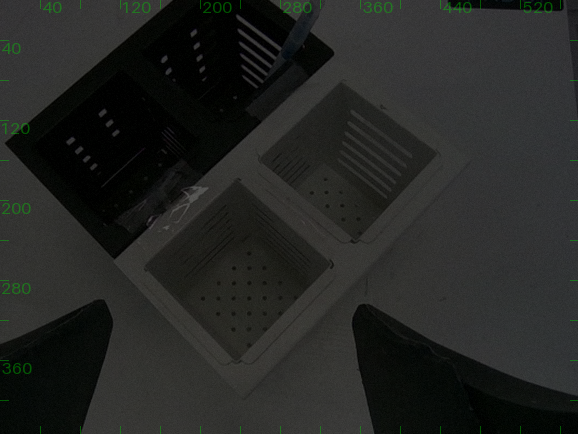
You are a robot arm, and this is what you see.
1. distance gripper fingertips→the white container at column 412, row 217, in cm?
13.9 centimetres.
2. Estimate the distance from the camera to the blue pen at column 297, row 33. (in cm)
24.9 centimetres.
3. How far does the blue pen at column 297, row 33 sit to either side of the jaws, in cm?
Right 3.4 centimetres.
